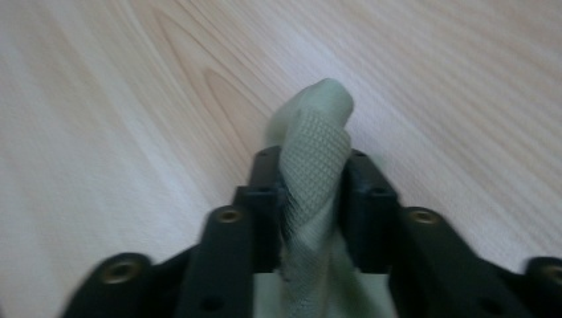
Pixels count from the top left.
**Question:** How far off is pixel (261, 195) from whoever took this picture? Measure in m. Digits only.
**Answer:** 0.075

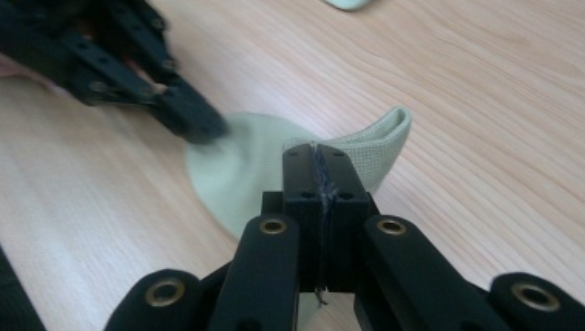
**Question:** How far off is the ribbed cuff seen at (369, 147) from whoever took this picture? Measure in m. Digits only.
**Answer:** 0.156

